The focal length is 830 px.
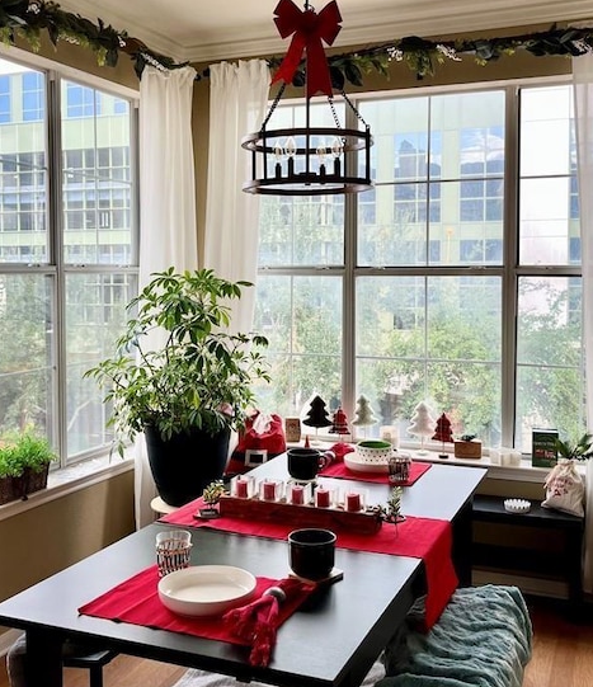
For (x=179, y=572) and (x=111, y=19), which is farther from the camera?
(x=111, y=19)

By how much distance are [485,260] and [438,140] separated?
2.15 ft

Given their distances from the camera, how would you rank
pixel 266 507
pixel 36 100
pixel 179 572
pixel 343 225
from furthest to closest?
1. pixel 343 225
2. pixel 36 100
3. pixel 266 507
4. pixel 179 572

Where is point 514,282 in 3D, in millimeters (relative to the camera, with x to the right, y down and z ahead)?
(1056, -294, 4015)

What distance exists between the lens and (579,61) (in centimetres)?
367

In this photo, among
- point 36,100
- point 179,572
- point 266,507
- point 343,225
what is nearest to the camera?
point 179,572

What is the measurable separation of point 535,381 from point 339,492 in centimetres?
186

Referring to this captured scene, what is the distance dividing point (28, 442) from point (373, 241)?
1.99 meters

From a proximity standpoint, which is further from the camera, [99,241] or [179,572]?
[99,241]

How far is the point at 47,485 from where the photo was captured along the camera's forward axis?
11.8ft

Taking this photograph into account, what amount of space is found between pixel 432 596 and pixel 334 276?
2467mm

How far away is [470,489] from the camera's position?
275 cm

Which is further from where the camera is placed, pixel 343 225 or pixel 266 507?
pixel 343 225

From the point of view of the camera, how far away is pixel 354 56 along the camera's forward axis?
4043mm

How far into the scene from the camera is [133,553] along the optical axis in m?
2.14

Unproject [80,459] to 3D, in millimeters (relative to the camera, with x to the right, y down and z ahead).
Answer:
(-1054, 565, 4020)

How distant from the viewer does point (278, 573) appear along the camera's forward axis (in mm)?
1990

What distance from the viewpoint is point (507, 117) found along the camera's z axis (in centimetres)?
401

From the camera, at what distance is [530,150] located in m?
3.99

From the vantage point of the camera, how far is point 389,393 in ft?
14.2

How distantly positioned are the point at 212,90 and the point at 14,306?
5.30 ft

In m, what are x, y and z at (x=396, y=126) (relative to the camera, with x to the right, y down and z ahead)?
(0.51, -1.11, 4.25)

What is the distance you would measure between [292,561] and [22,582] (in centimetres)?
201
